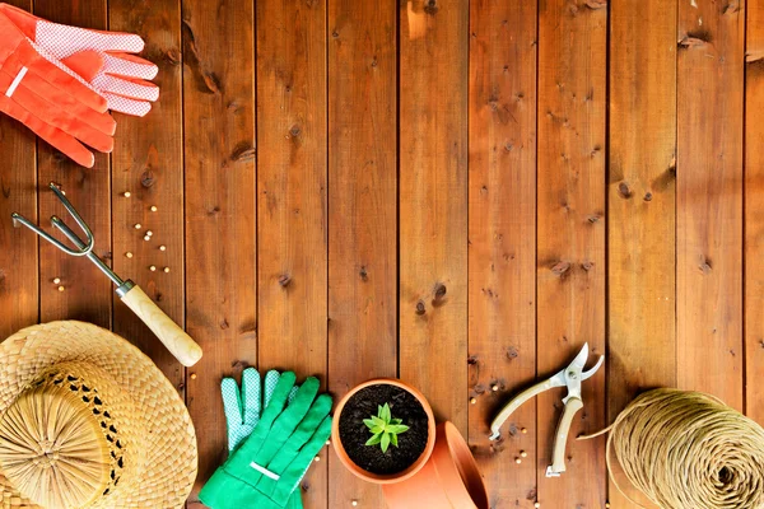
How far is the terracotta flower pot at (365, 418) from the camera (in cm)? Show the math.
Edge pixels: (383, 378), (383, 484)
Real size across the view ≈ 17.6 cm
Size in pixels = 484 − 378 = 106 px
Focal length ≈ 600 px
Depth = focal length × real size ÷ size in pixels = 600 × 17.6 ÷ 106 = 99.6 cm
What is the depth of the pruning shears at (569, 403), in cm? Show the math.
Edge pixels: (489, 439), (604, 355)
Real size across the view ≈ 25.3 cm
Size in pixels = √((604 − 489)² + (439 − 355)²) = 142 px
Depth = focal length × real size ÷ size in pixels = 600 × 25.3 ÷ 142 = 106.9 cm
